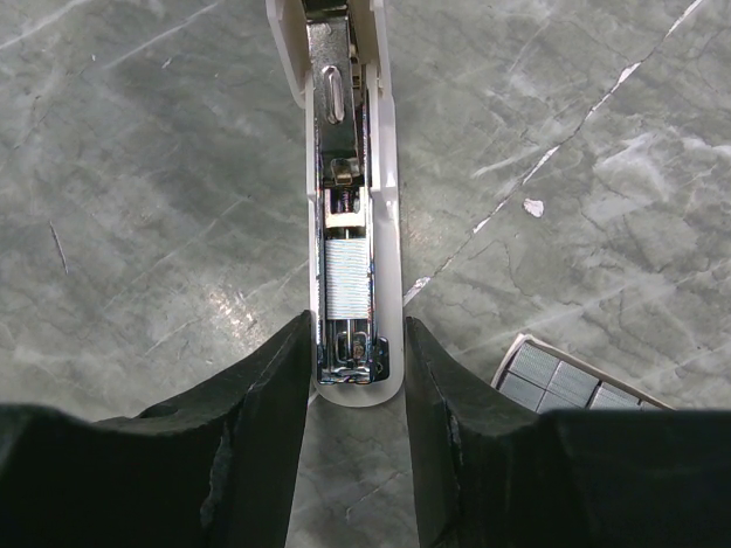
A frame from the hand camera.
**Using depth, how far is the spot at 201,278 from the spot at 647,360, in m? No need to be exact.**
I get 0.15m.

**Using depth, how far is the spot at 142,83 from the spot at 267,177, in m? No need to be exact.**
I get 0.06m.

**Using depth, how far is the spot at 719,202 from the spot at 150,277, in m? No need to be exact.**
I get 0.19m.

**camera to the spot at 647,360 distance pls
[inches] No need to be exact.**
It's 6in away.

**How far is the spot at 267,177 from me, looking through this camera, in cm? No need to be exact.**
Estimated at 16cm.

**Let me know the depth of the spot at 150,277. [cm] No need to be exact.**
That's 16cm.

